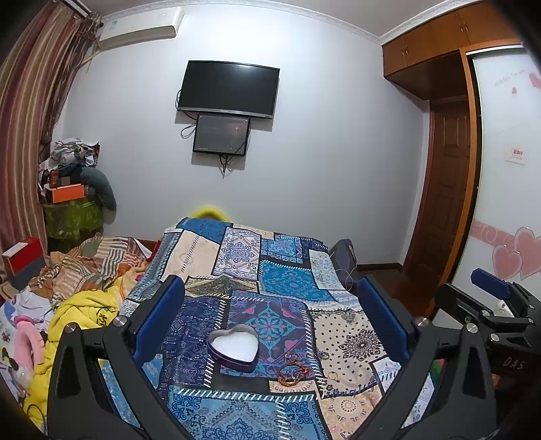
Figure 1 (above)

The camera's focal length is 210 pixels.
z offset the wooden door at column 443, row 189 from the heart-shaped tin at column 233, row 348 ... 1.2m
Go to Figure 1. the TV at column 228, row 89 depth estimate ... 1.3m
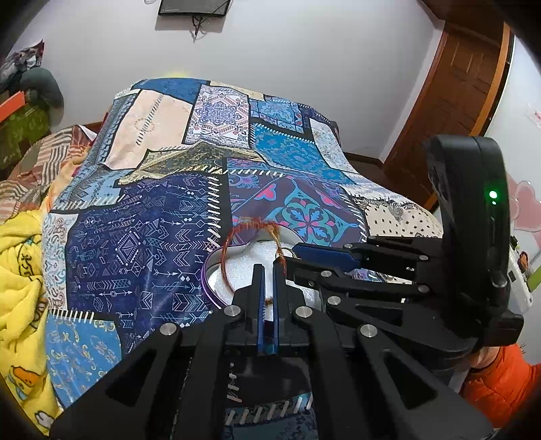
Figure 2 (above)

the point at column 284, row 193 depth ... 0.3m
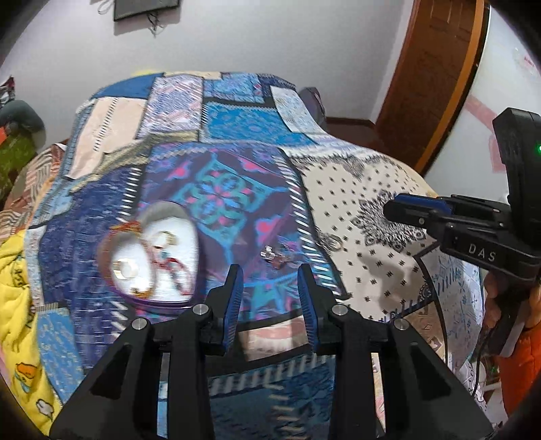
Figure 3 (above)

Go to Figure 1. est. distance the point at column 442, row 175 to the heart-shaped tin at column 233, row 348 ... 2.3m
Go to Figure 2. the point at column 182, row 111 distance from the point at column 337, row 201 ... 0.5m
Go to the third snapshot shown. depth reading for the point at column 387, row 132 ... 1.7m
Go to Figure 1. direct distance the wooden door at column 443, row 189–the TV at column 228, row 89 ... 2.1m
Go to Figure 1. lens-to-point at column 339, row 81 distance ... 1.5m
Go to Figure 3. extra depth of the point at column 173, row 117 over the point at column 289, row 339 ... 0.3m
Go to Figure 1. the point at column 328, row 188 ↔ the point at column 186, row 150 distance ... 1.2m
